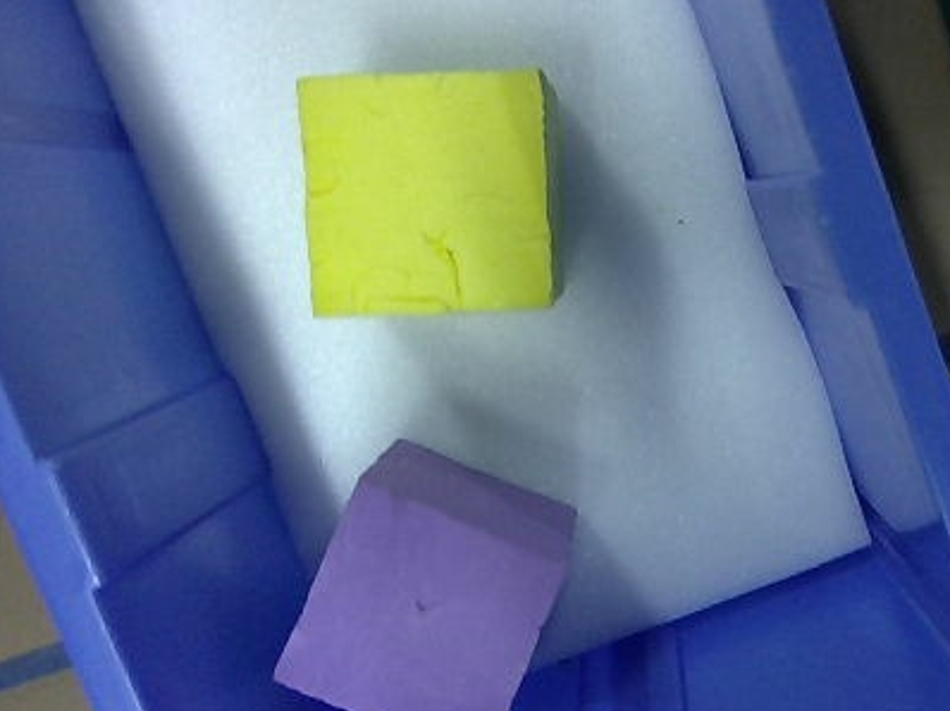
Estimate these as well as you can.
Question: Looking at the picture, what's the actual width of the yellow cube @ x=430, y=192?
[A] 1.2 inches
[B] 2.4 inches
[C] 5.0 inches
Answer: B

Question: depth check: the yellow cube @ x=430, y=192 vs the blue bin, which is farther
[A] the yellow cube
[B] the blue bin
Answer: B

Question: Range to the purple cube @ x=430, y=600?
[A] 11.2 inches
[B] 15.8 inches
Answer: A

